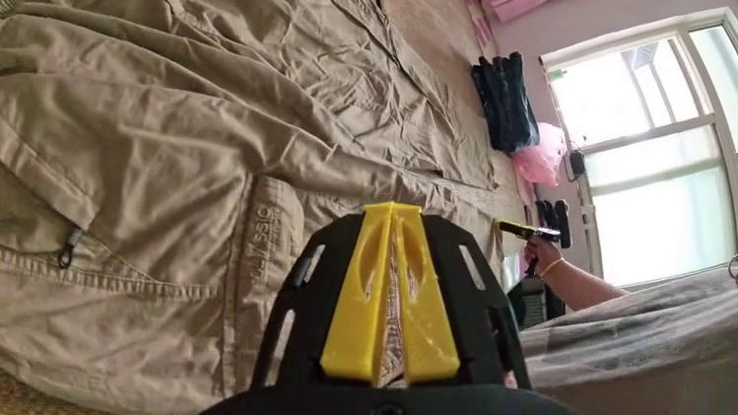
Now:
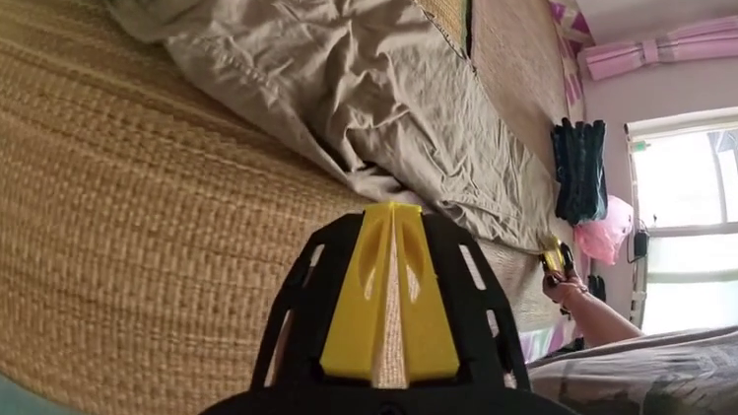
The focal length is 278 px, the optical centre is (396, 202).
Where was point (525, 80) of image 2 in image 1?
[436, 25]
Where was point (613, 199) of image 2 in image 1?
[542, 125]
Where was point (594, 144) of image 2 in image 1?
[515, 74]
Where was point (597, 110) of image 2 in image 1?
[510, 47]
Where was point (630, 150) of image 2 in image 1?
[547, 80]
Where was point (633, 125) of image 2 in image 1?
[546, 57]
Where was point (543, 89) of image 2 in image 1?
[455, 33]
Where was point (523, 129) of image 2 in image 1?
[443, 70]
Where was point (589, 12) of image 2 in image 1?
out of view
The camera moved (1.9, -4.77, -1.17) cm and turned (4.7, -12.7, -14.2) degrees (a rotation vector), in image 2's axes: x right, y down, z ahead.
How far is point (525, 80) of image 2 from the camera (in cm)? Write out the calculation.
Match in image 1: (436, 25)
Lens distortion: too large to triangulate
Depth by eye ≈ 77.4 cm
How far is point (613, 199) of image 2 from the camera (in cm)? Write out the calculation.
Match in image 1: (542, 125)
Lens distortion: too large to triangulate
Depth by eye ≈ 102.0 cm
